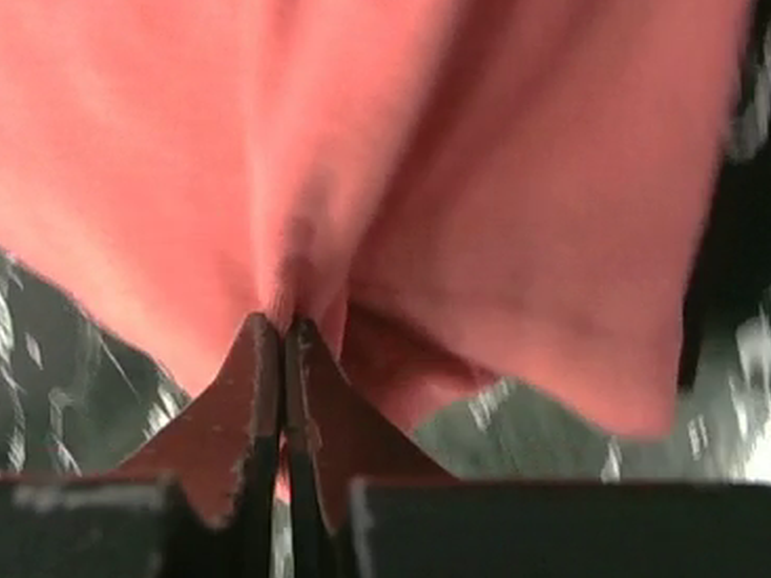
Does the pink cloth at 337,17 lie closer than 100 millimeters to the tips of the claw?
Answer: Yes.
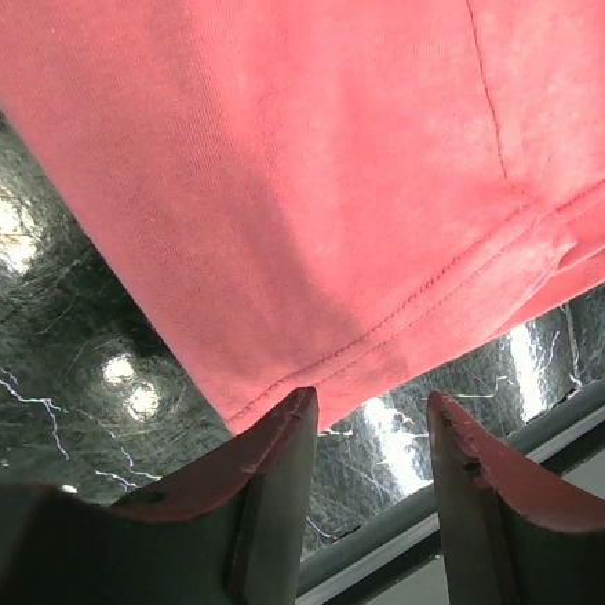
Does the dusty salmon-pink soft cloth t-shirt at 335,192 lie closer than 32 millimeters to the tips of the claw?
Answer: No.
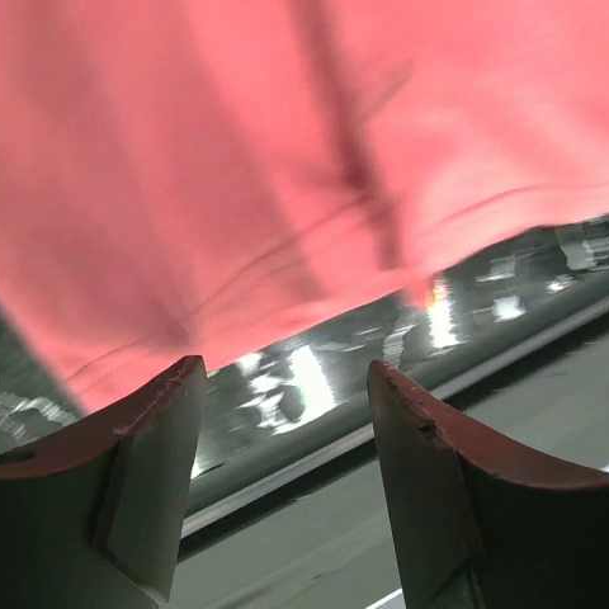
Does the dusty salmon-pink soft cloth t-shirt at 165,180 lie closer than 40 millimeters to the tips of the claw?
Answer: No.
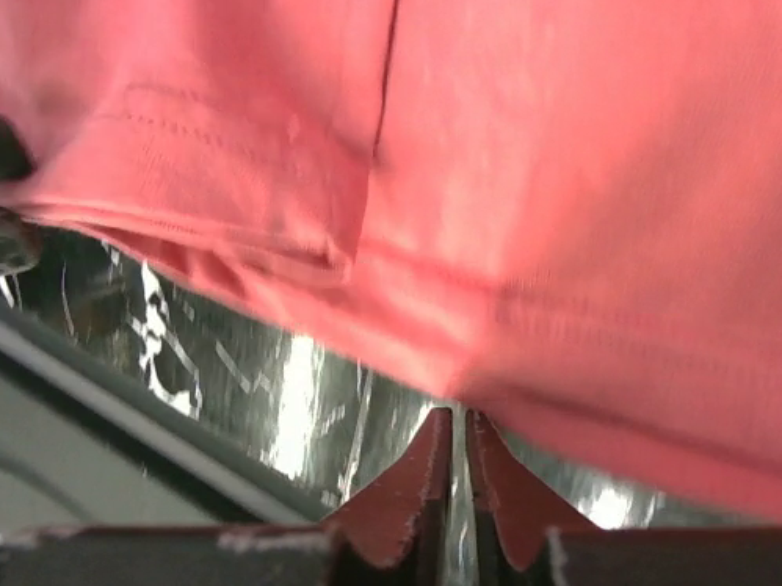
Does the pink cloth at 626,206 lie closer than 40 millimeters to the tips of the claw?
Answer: No.
